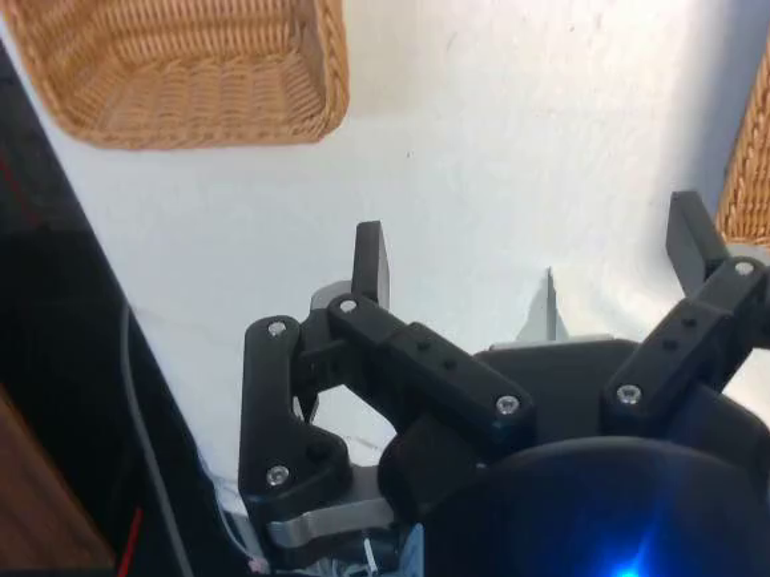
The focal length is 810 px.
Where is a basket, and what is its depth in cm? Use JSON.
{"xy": [200, 72], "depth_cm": 55.5}
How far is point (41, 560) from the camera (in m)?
1.182
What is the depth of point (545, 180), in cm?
63.4
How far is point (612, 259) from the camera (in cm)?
69.4
